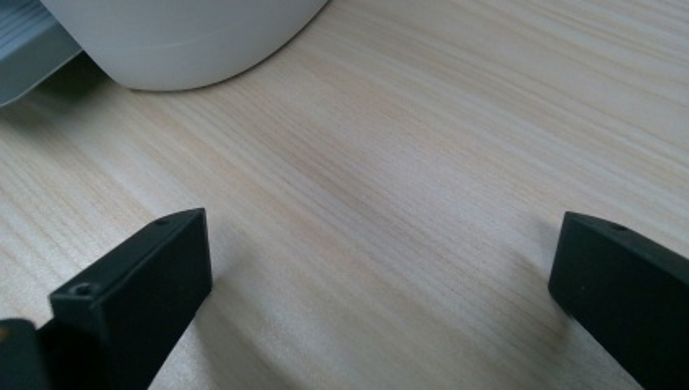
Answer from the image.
1. Of point (x=296, y=338) and point (x=322, y=65), is the latter farther from the camera? (Y/N)
Y
2. Point (x=364, y=249) is how far from the camera (inches)? No need to be exact. Reply in plain English.
I'd estimate 4 in.
3. What's the distance between point (x=322, y=65) and point (x=364, y=249) (inches)? No need to be exact. Reply in plain English.
3 in or so.
